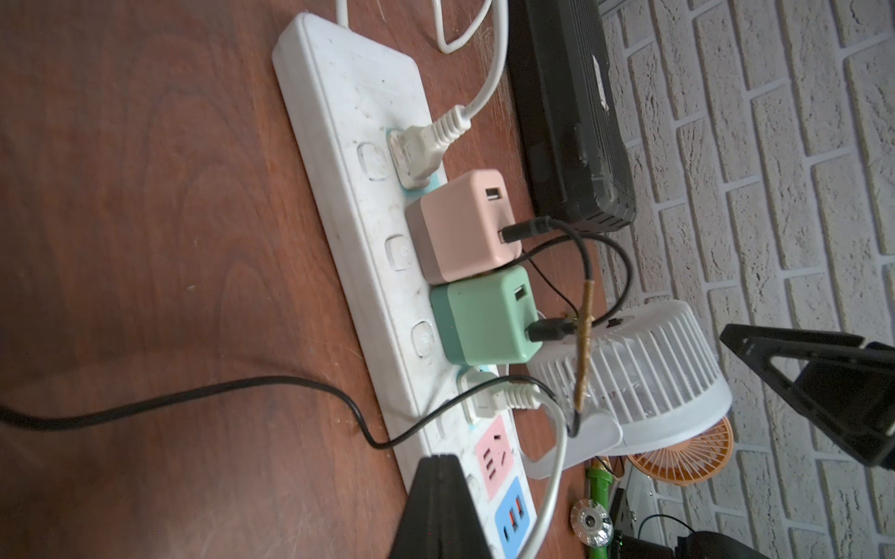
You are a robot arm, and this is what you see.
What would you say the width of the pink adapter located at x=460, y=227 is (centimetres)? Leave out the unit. 5.0
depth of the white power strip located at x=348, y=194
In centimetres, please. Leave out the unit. 13.9
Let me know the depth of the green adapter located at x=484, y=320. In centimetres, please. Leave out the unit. 14.7
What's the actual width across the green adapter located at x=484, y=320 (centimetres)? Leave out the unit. 5.0
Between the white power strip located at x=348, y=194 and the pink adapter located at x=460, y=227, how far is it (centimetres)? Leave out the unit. 5.2
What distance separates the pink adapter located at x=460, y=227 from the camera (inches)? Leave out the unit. 5.6
